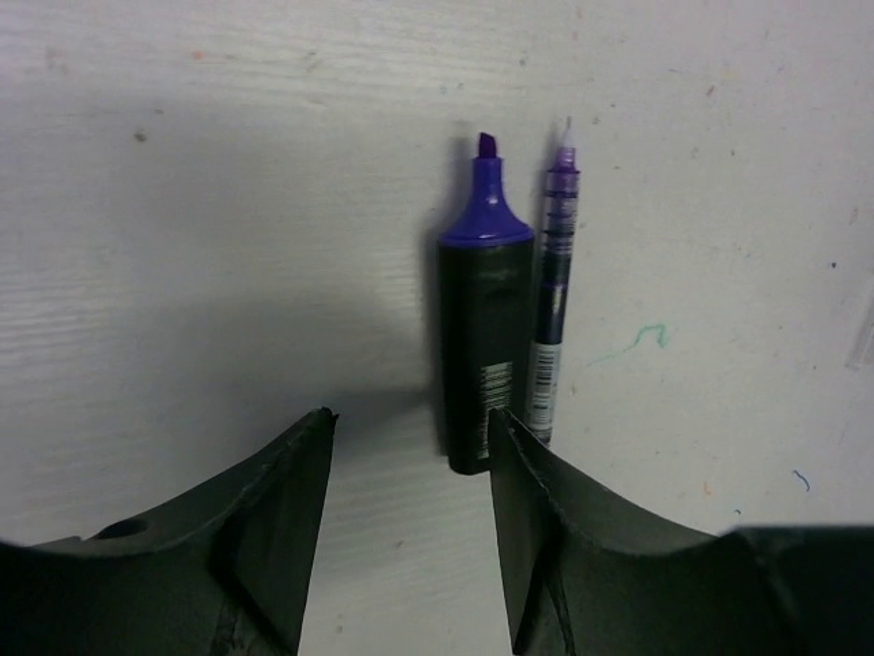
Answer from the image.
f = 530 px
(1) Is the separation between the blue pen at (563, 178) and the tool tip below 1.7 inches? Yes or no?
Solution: No.
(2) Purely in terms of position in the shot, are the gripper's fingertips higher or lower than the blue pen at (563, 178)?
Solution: Lower.
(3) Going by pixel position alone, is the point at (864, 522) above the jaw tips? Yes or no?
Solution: No.
